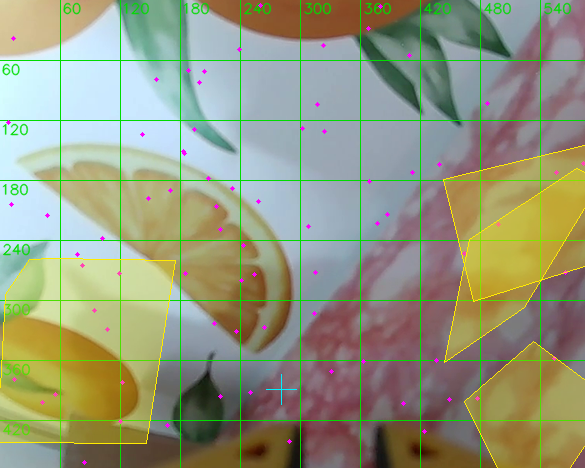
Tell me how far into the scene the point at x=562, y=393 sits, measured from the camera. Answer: Roughly 26.4 cm
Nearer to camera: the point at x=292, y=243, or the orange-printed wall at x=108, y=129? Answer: The orange-printed wall at x=108, y=129
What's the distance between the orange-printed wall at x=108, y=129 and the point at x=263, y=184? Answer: Roughly 15.4 cm
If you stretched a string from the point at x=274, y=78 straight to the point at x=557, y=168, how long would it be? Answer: Roughly 23.6 cm
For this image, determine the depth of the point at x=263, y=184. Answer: Roughly 48.9 cm
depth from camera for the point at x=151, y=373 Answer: Roughly 68.1 cm
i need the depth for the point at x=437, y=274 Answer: Roughly 41.1 cm
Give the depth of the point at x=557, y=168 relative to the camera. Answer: Roughly 32.0 cm
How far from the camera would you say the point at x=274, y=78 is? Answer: Roughly 41.9 cm
